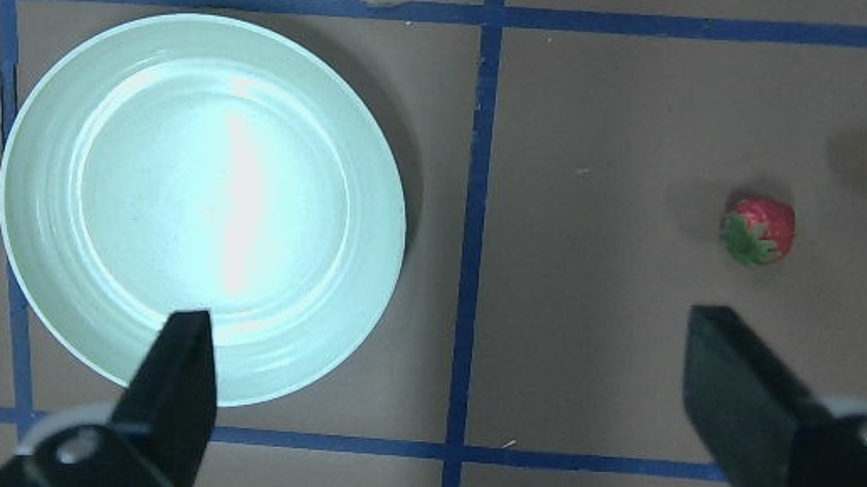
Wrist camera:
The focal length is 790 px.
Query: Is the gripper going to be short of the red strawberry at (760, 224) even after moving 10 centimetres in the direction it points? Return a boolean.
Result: True
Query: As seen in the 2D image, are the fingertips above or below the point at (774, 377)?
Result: Above.
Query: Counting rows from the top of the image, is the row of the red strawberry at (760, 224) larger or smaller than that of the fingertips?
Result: Smaller.
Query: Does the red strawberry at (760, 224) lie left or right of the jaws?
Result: Right.
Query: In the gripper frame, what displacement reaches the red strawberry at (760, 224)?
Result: Right 15.5 centimetres, down 4.4 centimetres, forward 20.4 centimetres.
